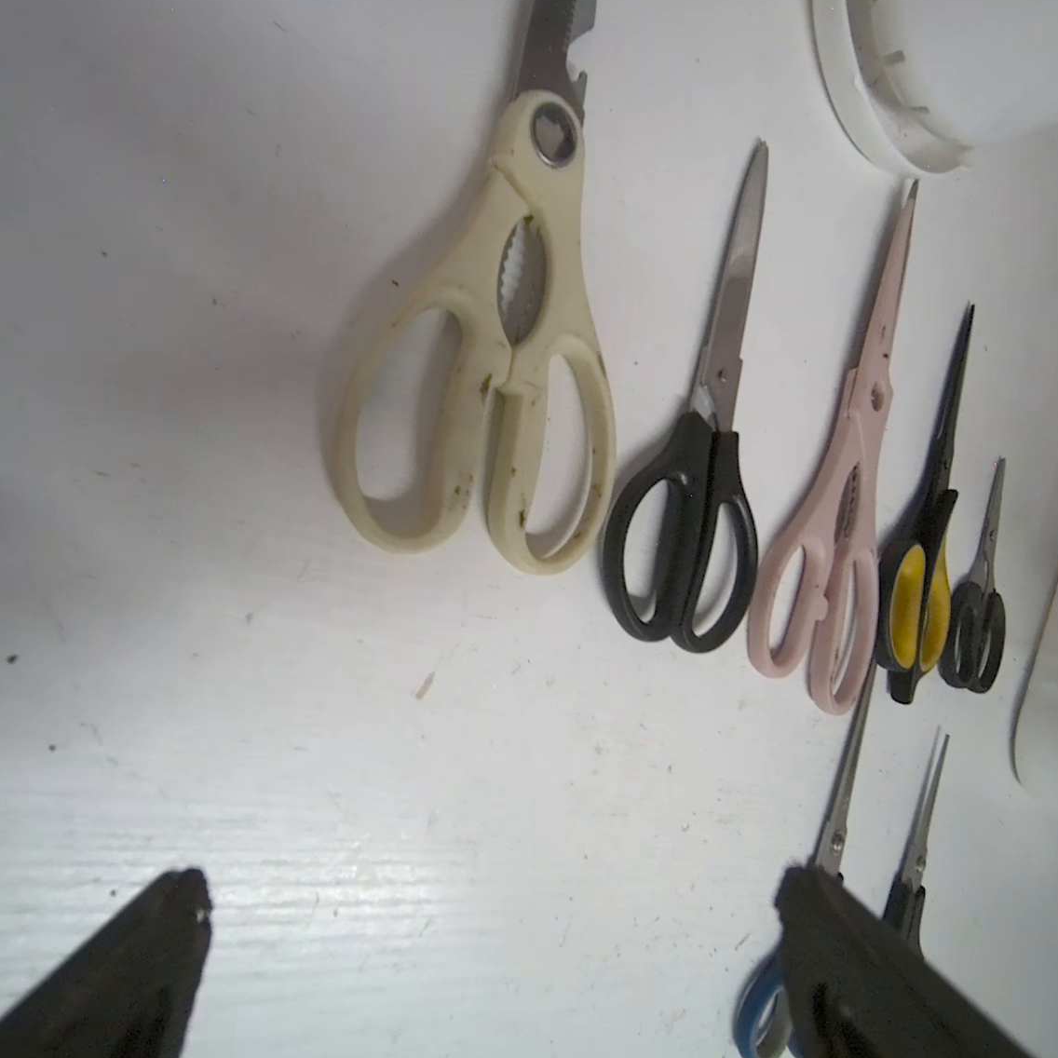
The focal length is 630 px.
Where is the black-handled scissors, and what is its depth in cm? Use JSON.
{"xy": [981, 616], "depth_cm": 33.0}
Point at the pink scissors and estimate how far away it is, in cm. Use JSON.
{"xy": [832, 531], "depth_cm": 25.3}
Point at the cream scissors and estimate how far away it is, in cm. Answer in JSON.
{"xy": [539, 154], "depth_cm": 16.7}
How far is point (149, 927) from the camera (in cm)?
8.0
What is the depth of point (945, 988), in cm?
7.0
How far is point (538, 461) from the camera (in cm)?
17.6
